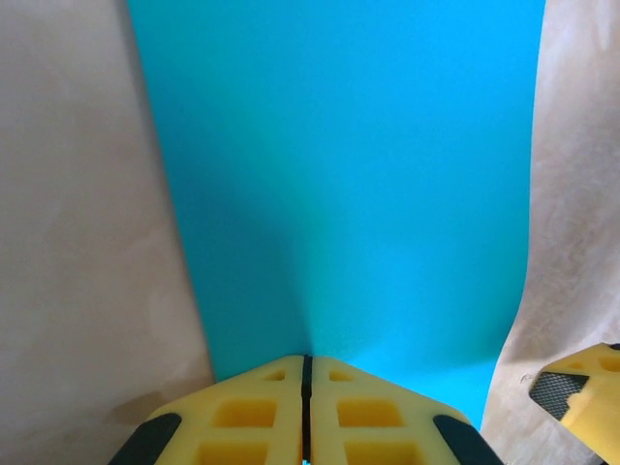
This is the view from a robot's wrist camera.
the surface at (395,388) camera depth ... 2.9 inches
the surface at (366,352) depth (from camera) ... 4.1 inches
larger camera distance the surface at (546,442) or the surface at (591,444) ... the surface at (546,442)
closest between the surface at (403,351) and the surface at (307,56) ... the surface at (307,56)
